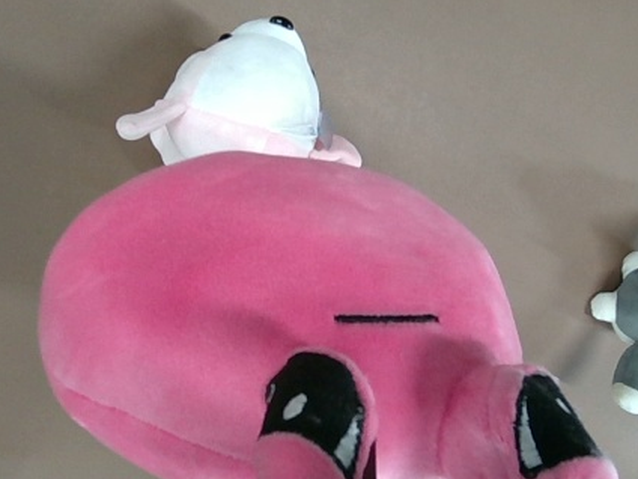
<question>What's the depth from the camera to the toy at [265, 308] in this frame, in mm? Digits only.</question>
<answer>184</answer>
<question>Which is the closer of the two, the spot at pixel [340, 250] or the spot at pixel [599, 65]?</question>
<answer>spot at pixel [340, 250]</answer>
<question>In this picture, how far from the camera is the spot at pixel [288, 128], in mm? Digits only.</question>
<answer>404</answer>
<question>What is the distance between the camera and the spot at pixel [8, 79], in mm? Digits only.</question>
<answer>466</answer>
